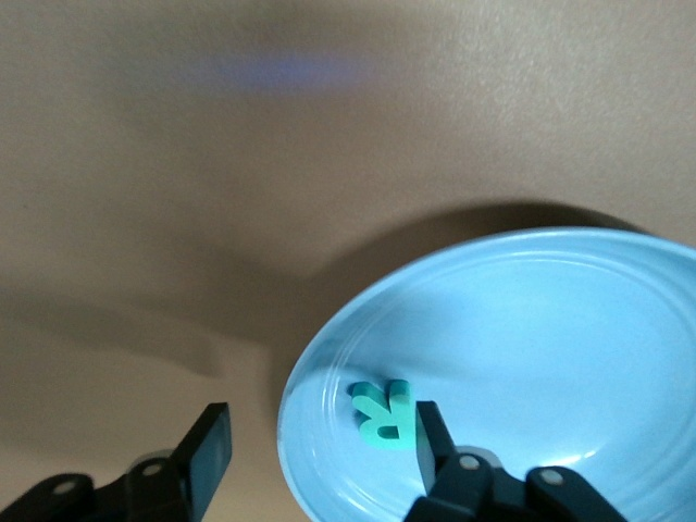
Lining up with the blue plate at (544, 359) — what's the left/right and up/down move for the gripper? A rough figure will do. Jog 0.09 m right and 0.02 m up.
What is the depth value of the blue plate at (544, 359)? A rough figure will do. About 0.17 m.
